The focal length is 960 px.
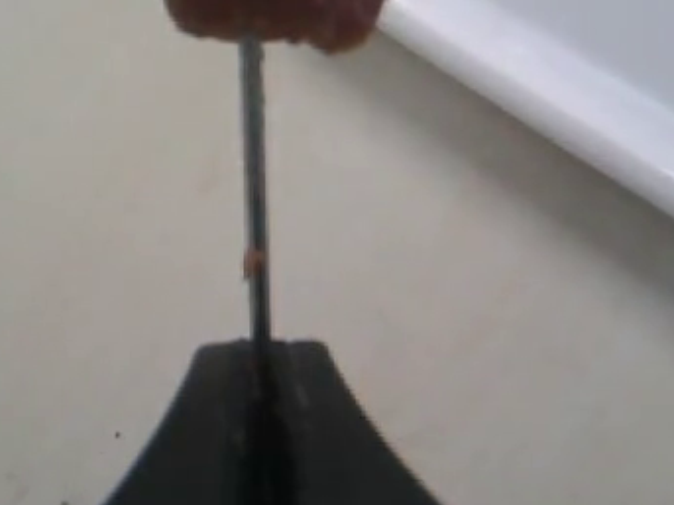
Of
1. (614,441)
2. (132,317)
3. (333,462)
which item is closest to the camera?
(333,462)

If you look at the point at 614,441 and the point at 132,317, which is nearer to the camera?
the point at 614,441

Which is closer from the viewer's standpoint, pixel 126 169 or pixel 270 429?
pixel 270 429

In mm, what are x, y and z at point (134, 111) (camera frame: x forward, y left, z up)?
(247, 53, 37)

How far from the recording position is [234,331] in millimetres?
228

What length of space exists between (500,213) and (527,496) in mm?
57

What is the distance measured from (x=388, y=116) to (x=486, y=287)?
45mm

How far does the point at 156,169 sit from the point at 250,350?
137 millimetres

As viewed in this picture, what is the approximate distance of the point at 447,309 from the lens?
0.694 feet

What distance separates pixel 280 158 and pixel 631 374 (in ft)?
0.294

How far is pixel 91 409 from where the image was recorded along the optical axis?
0.785 feet

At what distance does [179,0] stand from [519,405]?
0.133 metres

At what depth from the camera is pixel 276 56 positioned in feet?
0.767

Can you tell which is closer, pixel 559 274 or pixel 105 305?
pixel 559 274

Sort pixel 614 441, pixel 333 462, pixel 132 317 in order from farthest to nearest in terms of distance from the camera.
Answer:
pixel 132 317 > pixel 614 441 > pixel 333 462

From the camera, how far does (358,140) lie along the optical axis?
22.4cm

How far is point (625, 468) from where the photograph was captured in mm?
196

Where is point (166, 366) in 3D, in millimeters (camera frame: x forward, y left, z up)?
(234, 41, -27)

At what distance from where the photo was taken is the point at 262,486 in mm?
110

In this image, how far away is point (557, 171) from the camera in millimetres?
207

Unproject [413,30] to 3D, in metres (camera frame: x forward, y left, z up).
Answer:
(0.217, -0.017, 0.050)

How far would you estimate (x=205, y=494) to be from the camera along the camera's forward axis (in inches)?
3.30
